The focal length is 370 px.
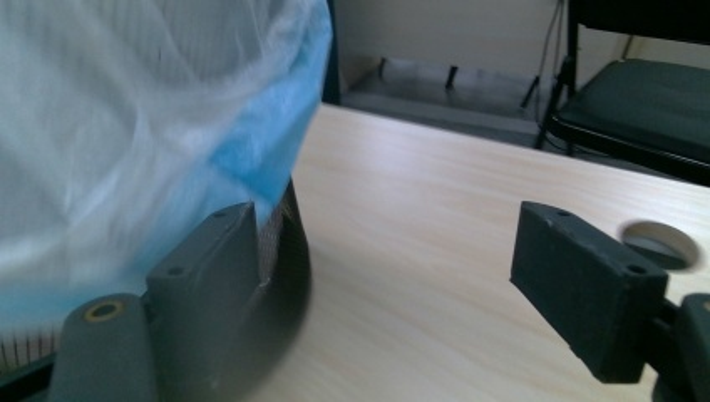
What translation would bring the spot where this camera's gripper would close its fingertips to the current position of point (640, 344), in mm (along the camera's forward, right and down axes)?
(-44, 45, 21)

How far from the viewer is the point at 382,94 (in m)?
1.889

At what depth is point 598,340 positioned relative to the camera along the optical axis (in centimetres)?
7.2

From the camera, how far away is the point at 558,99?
0.866 metres

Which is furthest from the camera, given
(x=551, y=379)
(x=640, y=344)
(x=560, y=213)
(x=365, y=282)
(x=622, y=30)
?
(x=622, y=30)

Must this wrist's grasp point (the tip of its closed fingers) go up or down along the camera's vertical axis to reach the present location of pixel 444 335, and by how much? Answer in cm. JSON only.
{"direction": "down", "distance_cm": 8.2}

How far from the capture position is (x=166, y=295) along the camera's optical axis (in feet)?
0.203

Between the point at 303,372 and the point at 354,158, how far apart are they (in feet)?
0.750

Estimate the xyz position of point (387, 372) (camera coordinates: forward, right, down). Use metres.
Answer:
(0.225, 0.021, 0.107)

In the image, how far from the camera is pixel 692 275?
0.809ft

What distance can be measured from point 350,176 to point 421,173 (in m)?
0.071

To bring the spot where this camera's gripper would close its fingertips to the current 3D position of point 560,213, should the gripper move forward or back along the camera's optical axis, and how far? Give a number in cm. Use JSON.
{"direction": "back", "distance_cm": 2.3}

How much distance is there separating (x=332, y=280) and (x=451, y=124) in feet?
4.705

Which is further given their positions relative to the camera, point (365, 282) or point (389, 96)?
point (389, 96)

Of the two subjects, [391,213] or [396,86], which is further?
[396,86]

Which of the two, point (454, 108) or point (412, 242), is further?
point (454, 108)

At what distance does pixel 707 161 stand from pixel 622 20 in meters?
0.307

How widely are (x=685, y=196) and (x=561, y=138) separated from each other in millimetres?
605

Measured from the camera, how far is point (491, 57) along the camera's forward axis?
1385 millimetres

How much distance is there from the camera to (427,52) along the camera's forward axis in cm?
152.3

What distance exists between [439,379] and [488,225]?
0.443 feet

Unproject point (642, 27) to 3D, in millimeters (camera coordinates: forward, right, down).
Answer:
(656, 522, -314)

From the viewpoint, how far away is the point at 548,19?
1.192m

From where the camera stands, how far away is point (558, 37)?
121.0cm

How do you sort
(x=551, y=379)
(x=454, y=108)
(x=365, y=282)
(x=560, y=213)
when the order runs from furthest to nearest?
(x=454, y=108), (x=365, y=282), (x=551, y=379), (x=560, y=213)

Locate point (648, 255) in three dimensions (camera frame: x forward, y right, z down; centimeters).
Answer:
(26.2, 21.4, 4.0)

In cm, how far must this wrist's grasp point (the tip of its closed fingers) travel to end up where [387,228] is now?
20.3
